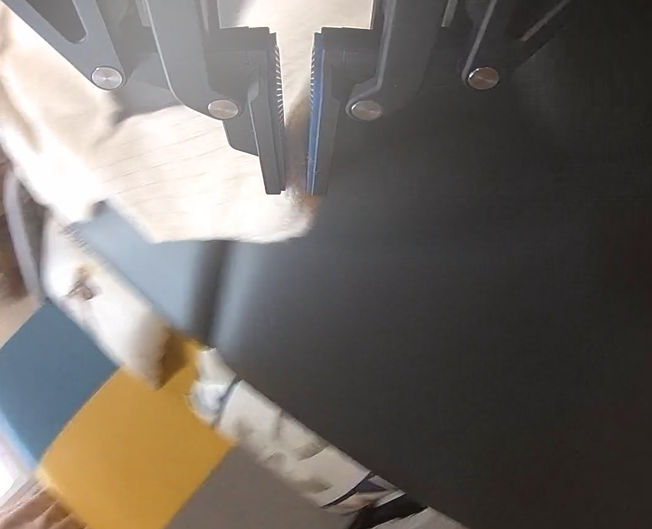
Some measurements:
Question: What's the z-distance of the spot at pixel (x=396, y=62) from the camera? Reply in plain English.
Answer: Around 0.067 meters.

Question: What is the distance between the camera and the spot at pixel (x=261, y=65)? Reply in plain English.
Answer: 0.075 meters.

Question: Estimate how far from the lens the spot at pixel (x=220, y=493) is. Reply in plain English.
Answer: 0.813 meters.

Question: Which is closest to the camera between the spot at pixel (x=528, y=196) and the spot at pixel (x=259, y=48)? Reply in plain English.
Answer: The spot at pixel (x=259, y=48) is closer to the camera.

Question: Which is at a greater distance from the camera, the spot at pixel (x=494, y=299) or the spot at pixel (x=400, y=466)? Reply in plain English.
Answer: The spot at pixel (x=400, y=466) is deeper.

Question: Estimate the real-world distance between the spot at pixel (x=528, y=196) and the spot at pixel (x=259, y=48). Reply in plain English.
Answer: Around 0.205 meters, point to point.

